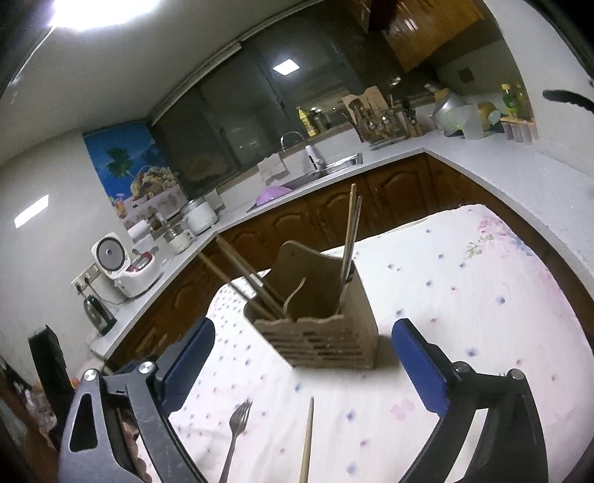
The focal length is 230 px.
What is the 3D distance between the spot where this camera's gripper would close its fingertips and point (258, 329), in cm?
19.9

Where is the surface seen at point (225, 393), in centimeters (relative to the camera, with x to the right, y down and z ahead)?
(-13.8, 25.1, 34.4)

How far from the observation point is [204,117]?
180.4 centimetres

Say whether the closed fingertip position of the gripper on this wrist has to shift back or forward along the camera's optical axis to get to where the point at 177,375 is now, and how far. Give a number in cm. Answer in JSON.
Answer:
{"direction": "back", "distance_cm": 5.8}

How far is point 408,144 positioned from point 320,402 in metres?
1.349

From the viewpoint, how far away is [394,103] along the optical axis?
4.013 ft

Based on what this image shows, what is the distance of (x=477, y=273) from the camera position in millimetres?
300

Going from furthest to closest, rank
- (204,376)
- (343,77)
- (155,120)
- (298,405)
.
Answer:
(155,120)
(343,77)
(204,376)
(298,405)

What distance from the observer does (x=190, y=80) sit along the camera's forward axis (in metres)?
1.535

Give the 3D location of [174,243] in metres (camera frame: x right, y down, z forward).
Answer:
(-0.931, -0.084, 1.492)

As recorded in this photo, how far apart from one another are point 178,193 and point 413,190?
7.225ft

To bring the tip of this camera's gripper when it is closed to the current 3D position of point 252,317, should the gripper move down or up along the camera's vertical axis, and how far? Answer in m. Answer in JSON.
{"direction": "down", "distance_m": 0.049}

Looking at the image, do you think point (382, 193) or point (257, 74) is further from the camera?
point (257, 74)

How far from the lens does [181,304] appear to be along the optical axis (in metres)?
1.155

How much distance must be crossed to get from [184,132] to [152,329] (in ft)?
6.506

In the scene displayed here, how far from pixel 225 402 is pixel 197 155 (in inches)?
91.84

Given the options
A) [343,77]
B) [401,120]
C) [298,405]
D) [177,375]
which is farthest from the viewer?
[343,77]

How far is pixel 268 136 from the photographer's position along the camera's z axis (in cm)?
180.4

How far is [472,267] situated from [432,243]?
0.117 m

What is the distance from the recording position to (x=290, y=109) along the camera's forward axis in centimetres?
163.5

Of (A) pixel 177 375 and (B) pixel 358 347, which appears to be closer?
(A) pixel 177 375

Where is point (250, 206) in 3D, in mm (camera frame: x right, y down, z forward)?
(-394, -368, 1690)

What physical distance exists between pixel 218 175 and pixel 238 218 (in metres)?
0.902

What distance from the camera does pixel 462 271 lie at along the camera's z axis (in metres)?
0.324

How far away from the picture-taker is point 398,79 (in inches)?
49.61

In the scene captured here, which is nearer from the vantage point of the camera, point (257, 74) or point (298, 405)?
point (298, 405)

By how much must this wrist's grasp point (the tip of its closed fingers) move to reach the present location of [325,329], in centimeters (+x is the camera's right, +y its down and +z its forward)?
(2.6, 4.9, 12.6)
